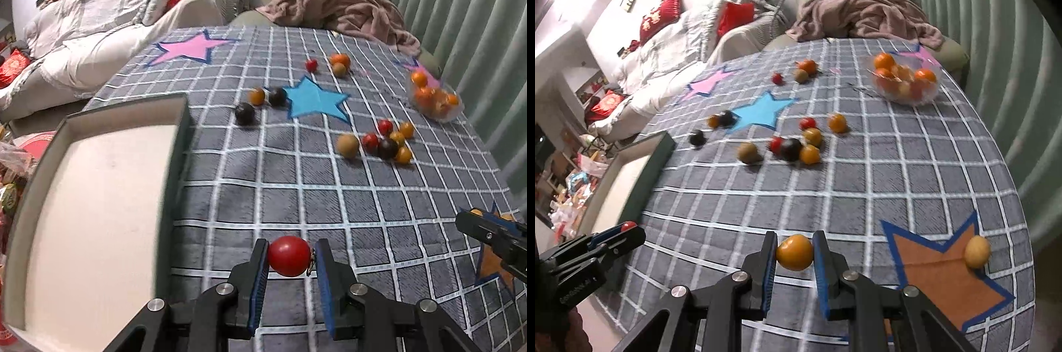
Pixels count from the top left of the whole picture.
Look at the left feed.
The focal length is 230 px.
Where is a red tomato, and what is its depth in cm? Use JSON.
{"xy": [289, 255], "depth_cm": 10.8}
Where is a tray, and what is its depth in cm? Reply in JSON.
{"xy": [178, 155], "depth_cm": 20.7}
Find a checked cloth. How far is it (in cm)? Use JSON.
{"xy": [328, 192], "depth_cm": 22.2}
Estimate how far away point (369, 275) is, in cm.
17.7
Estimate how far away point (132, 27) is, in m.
0.781
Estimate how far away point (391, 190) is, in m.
0.235
